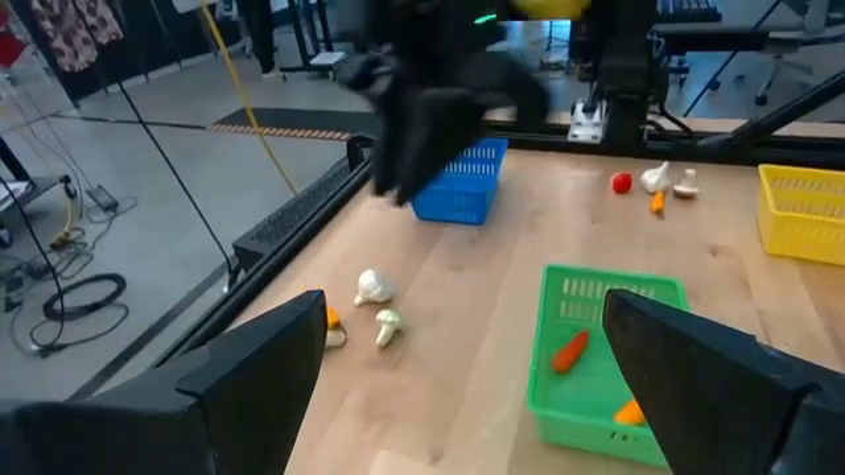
**Does the mushroom at pixel <388, 317> appear on the left or right relative to the tool tip?**
left

**What's the image-vertical offset of the mushroom at pixel <388, 317> from the gripper's line in the wrist camera, in centimeters? Round it. Spell it out.**
fifteen centimetres down

**Give the straight-line distance between the orange pepper at pixel <568, 355> and the tool tip. I need it in centimeters. Round it. Spell it out.**
twenty-eight centimetres

